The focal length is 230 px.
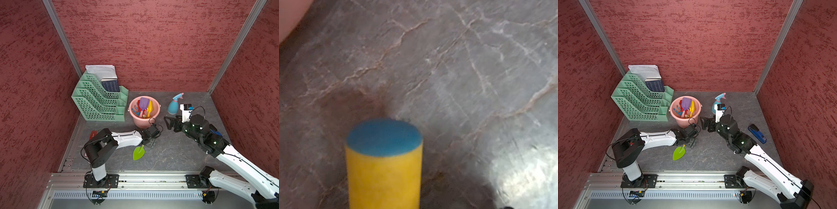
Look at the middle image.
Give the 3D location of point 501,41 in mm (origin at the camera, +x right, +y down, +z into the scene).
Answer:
(36, -26, 103)

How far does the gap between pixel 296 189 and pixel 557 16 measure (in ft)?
0.459

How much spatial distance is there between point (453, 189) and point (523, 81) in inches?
2.16

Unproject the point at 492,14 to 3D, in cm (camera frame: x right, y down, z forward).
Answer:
(3.2, -3.7, 10.2)

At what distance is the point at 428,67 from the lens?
103 millimetres

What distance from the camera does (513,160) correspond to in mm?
107

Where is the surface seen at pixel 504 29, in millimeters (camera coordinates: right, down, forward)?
(37, -31, 103)

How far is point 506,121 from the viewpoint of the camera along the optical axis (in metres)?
0.105

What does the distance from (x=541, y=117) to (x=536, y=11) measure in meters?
0.043

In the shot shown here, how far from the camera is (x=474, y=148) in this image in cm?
10.6

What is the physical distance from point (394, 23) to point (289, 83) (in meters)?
0.057

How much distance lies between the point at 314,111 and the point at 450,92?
0.064 meters

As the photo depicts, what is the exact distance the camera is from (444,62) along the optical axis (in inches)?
4.07

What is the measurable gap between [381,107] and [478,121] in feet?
0.144

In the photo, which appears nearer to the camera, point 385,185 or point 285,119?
point 385,185

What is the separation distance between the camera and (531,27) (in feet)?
0.337

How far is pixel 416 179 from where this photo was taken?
0.248 feet

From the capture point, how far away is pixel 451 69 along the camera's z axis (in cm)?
10.4

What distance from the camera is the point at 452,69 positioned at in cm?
10.4

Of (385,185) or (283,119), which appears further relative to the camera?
(283,119)
